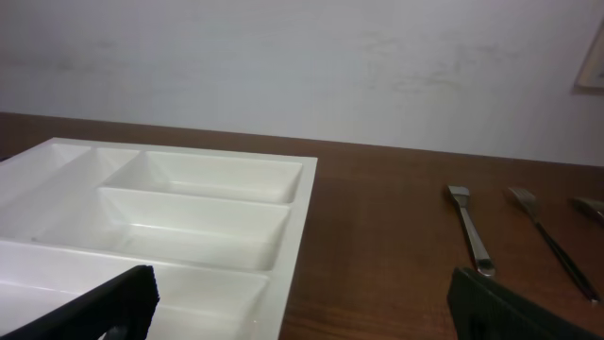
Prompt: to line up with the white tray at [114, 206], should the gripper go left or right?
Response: left

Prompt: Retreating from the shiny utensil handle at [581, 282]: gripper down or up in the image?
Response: up

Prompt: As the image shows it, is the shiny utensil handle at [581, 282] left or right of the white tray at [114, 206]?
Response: right

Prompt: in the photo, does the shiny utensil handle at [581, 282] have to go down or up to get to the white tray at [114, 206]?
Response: up

